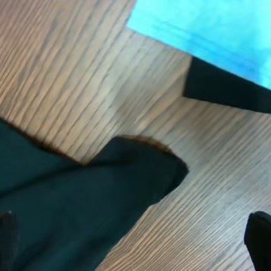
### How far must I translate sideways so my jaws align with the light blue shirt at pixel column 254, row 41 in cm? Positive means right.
10.1

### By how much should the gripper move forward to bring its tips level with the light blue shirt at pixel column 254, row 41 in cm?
14.3

